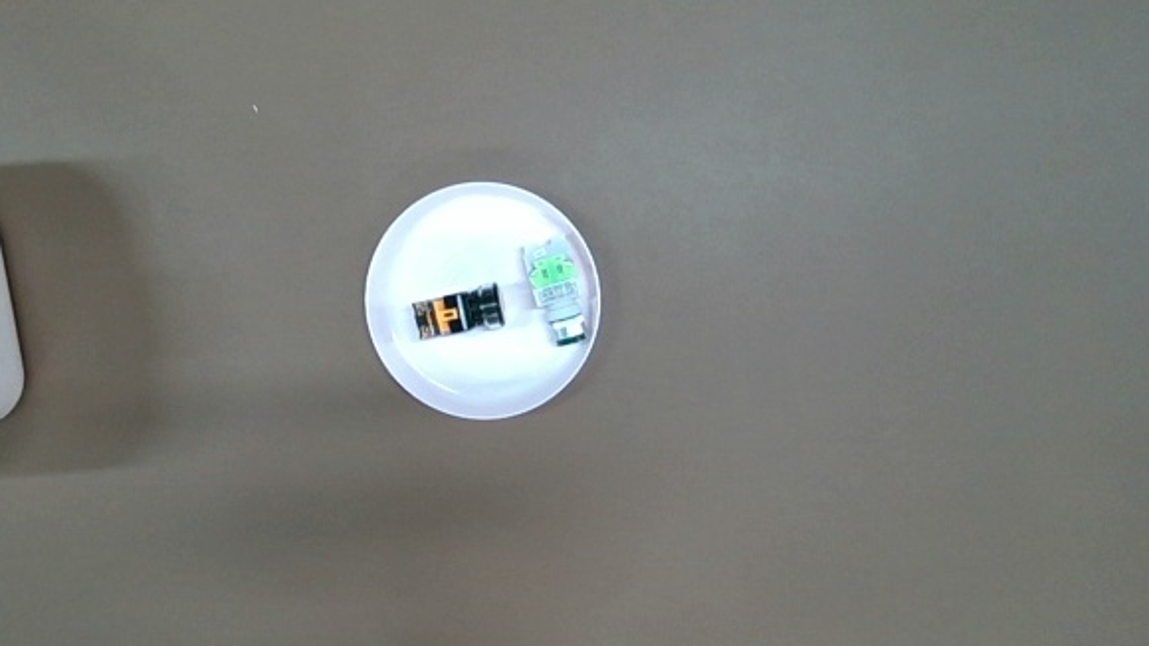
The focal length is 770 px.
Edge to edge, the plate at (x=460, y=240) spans 0.184m.
